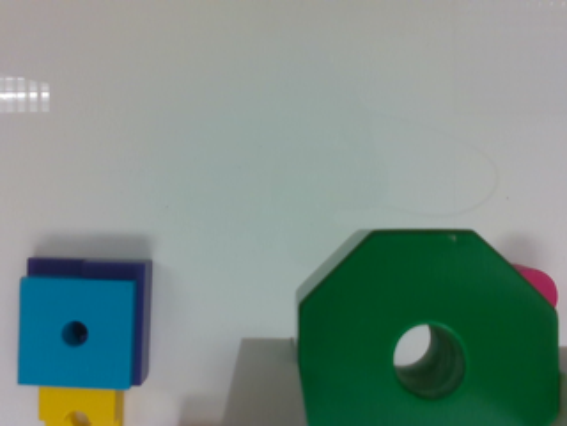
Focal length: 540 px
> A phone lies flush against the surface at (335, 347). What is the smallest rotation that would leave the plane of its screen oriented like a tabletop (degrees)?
roughly 1 degree
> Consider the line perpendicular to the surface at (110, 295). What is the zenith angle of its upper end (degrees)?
roughly 1 degree
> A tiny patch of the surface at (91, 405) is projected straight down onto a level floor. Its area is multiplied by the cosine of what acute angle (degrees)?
roughly 5 degrees
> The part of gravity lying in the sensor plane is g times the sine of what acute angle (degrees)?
roughly 1 degree
